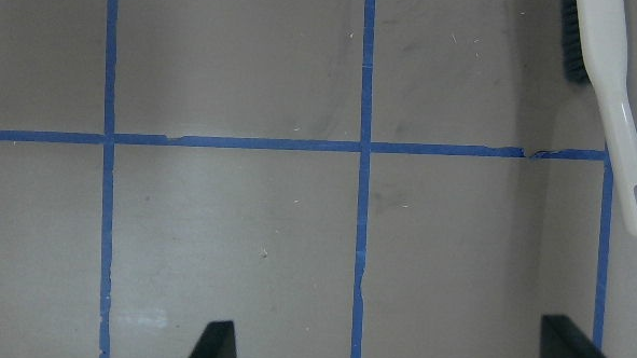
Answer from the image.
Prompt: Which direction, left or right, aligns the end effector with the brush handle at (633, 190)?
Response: right

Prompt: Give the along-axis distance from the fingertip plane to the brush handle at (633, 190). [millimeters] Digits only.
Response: 247

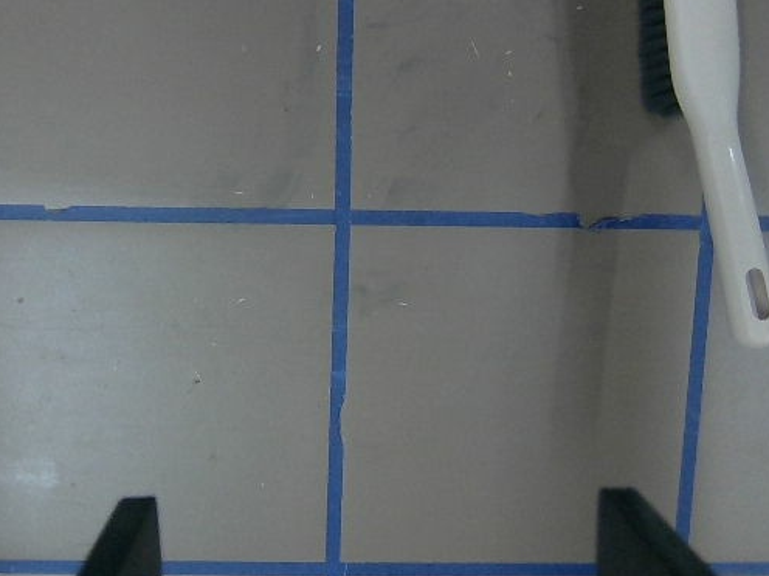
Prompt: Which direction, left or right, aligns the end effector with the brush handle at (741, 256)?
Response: right

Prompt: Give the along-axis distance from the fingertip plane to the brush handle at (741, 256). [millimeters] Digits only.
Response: 235

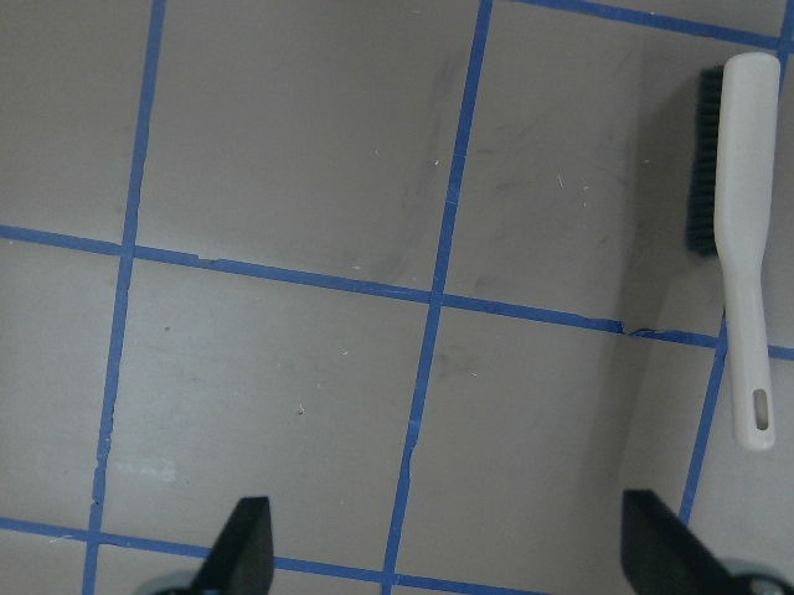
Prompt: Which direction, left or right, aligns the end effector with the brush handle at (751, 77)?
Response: right

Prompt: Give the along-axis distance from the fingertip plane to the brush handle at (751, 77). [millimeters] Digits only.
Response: 259

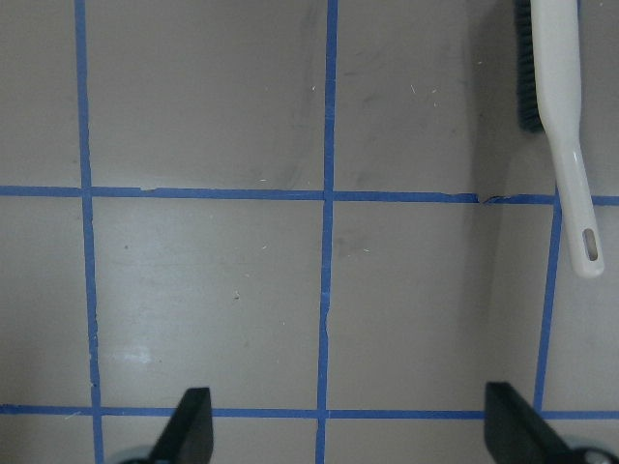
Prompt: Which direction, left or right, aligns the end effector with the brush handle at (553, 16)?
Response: right

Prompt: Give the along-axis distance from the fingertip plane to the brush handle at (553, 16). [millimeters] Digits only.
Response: 252

